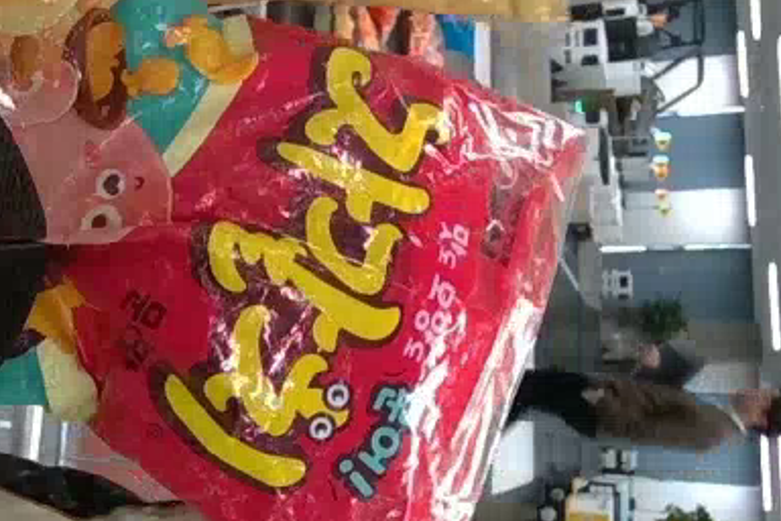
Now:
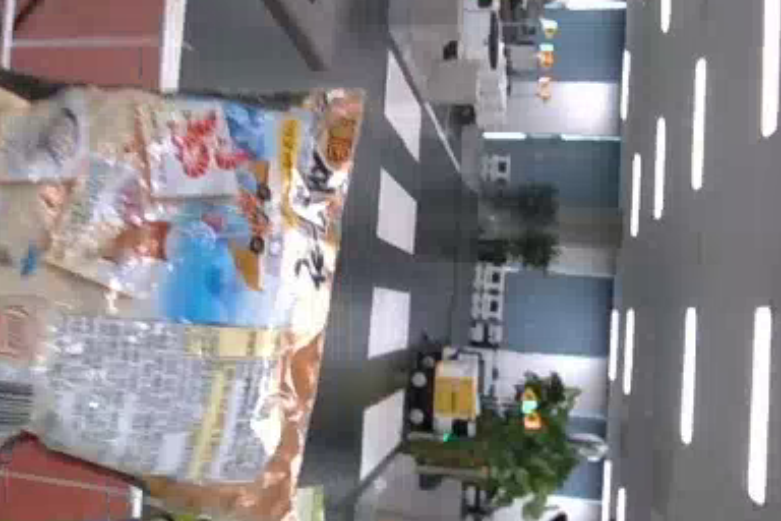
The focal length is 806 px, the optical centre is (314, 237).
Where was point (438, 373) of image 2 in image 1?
[569, 507]
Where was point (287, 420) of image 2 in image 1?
out of view
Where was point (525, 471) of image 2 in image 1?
out of view
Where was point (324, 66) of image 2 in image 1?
hidden
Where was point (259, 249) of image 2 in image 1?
out of view
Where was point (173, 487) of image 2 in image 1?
out of view
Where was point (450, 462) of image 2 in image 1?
out of view
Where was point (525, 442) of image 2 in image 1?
out of view
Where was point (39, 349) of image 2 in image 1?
out of view
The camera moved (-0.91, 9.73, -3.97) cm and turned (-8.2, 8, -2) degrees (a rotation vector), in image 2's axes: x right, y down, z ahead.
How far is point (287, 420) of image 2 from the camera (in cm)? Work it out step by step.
Match in image 1: out of view, so can't triangulate
Depth by eye ≈ 29.9 cm
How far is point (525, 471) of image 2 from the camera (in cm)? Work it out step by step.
Match in image 1: out of view, so can't triangulate
Depth by eye ≈ 640.9 cm
